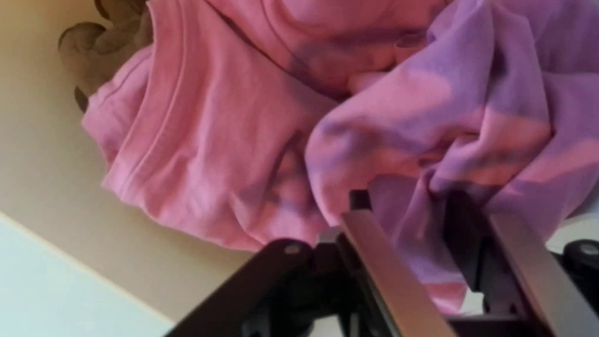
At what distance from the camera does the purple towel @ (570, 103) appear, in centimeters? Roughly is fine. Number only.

13

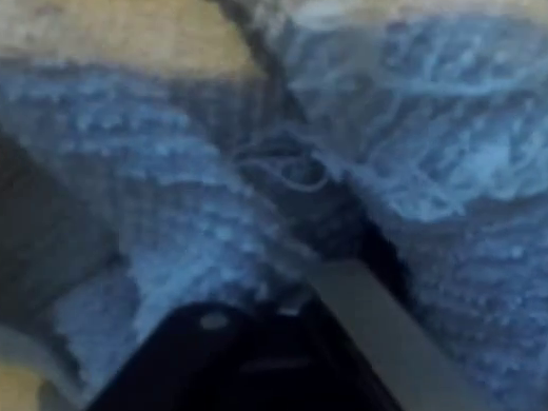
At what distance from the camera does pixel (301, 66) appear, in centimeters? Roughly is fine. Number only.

11

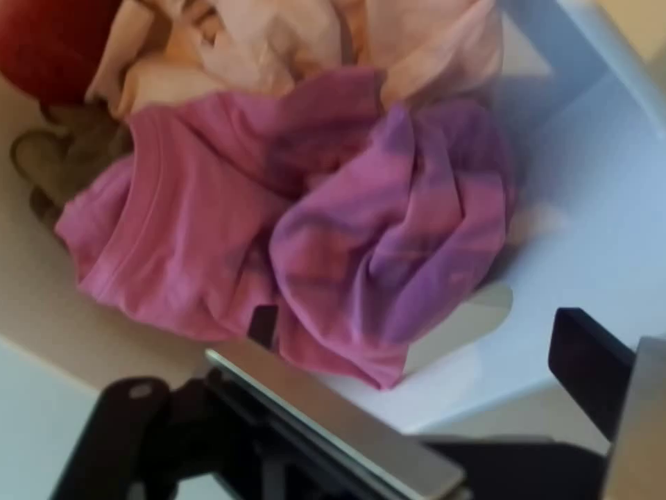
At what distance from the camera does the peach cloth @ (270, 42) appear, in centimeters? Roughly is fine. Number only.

25

